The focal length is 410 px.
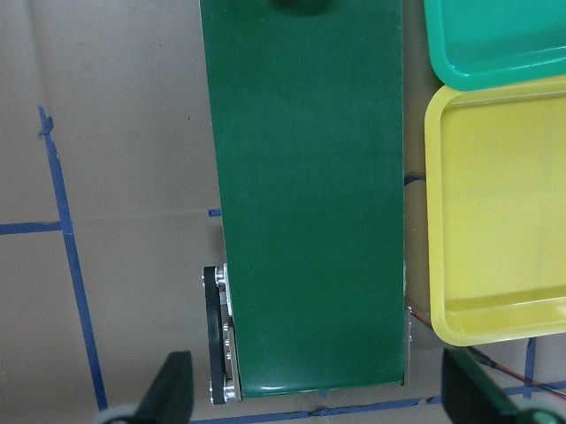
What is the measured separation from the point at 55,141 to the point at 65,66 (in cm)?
6.8

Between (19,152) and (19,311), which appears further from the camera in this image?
(19,311)

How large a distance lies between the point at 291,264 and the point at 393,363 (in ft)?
0.43

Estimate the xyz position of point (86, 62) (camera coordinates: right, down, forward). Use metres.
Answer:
(-0.180, -0.132, 0.364)

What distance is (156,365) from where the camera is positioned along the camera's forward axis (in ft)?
1.43

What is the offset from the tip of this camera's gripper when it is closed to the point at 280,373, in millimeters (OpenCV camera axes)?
(-17, 85, 202)

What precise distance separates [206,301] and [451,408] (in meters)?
0.26

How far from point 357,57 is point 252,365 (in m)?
0.27

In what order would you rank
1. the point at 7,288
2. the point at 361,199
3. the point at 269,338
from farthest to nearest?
the point at 7,288
the point at 269,338
the point at 361,199

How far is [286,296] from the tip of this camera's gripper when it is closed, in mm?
187

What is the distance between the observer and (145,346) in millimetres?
429

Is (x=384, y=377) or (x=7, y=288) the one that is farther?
(x=7, y=288)

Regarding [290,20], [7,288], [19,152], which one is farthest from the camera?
[7,288]

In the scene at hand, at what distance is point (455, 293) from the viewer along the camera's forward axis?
43.2 cm

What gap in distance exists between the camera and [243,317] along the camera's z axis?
13.67 inches

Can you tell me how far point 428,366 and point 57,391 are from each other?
403 mm

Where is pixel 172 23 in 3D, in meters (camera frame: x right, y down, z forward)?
(-0.102, -0.164, 0.359)

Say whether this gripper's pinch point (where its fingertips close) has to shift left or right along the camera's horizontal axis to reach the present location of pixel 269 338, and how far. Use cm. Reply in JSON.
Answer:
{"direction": "left", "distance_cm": 2.7}

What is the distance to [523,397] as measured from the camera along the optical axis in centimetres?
46.9

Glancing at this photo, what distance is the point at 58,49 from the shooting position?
1.181ft

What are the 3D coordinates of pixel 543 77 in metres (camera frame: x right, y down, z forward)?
(0.224, -0.116, 0.356)

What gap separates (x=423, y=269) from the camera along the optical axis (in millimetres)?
425

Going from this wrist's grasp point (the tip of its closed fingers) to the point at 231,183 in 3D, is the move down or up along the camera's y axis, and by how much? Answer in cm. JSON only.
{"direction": "up", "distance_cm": 8.1}

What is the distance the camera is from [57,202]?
390 mm

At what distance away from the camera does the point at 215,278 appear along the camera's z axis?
1.191 feet

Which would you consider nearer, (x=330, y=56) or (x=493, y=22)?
(x=330, y=56)

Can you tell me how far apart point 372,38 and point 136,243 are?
0.28 metres
